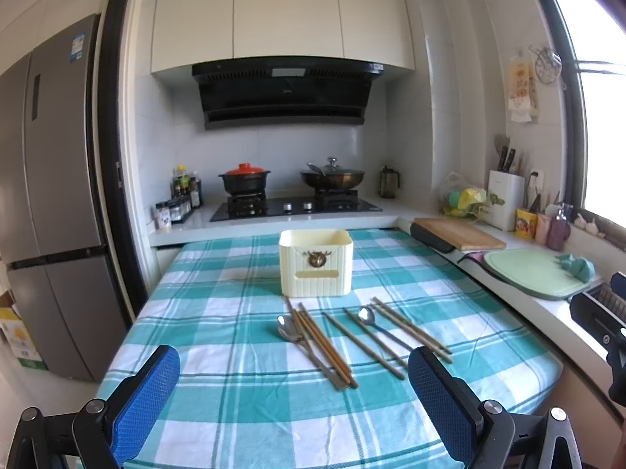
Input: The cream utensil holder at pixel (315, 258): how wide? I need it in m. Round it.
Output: Probably around 0.16 m.
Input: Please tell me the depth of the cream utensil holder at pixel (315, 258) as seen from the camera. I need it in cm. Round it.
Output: Approximately 58 cm.
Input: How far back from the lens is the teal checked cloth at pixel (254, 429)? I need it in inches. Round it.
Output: The teal checked cloth at pixel (254, 429) sits about 12 in away.
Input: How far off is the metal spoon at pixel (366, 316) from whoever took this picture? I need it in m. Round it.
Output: Looks like 0.53 m.
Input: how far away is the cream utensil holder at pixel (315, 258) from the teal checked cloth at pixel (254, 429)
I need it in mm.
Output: It comes to 372 mm.
